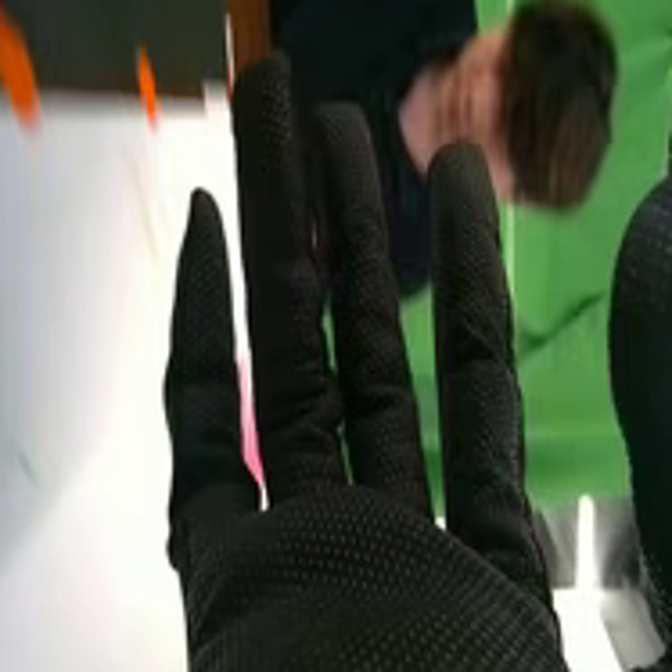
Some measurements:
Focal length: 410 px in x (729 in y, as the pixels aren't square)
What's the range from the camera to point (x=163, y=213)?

about 243 millimetres

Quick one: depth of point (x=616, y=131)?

about 1281 millimetres

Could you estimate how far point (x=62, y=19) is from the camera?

about 172 millimetres

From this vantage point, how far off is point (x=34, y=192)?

about 158 millimetres

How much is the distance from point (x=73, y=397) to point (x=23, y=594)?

about 45 millimetres

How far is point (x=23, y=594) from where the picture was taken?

about 150 millimetres

